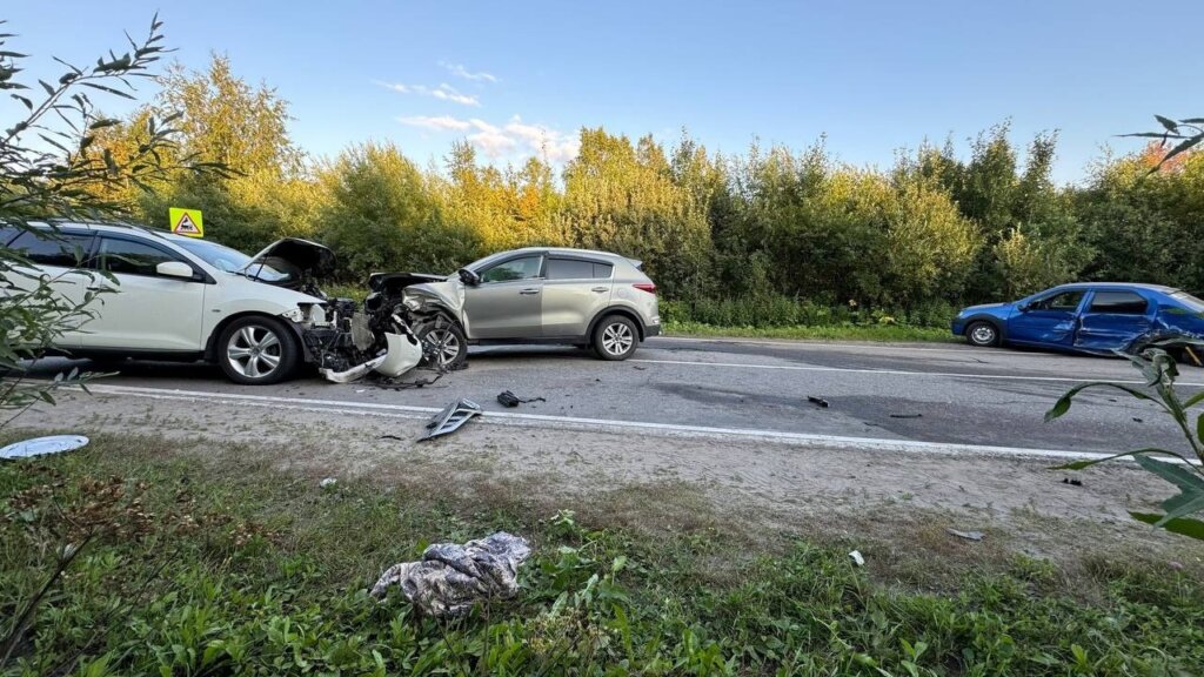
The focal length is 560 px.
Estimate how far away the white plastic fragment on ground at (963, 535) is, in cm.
294.8
